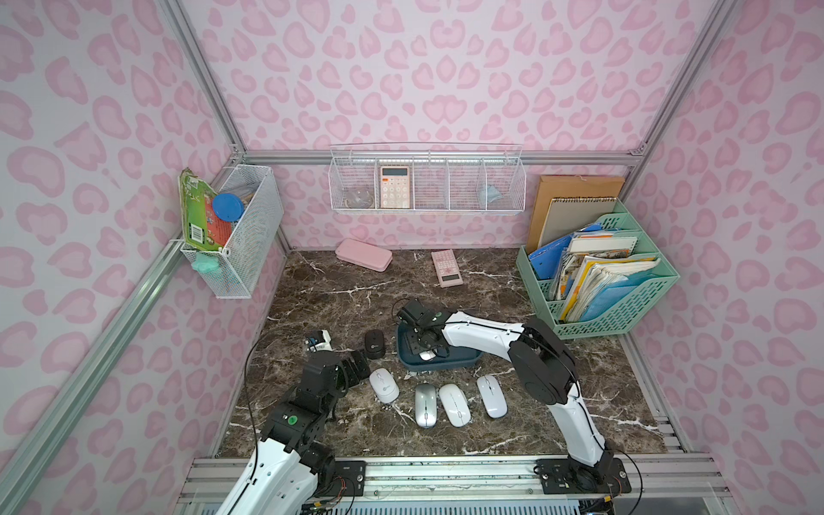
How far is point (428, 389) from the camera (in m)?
0.883
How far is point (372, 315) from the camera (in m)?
1.048
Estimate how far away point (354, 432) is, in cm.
81.7
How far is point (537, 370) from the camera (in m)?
0.536
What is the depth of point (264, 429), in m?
0.531
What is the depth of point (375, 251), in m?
1.198
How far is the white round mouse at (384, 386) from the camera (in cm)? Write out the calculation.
Actual span ~ 10.2 cm
Edge pixels: (374, 369), (394, 402)
Span in the image = sqrt((394 - 374)**2 + (402 - 369)**2) = 39 px
Focal length ~ 320 px
Distance = focal length * actual span / span in the image = 320 * 10.2 / 39 = 83.7 cm
